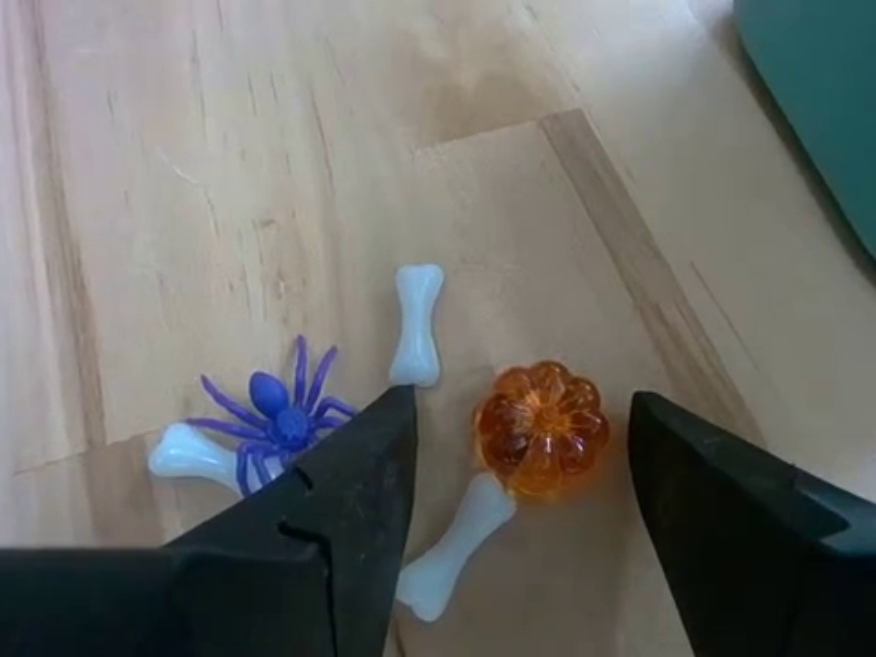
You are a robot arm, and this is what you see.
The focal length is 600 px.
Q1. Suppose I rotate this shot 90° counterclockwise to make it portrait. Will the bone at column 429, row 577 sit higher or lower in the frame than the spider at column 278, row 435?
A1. higher

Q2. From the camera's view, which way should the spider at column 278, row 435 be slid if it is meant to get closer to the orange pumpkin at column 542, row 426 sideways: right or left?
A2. right

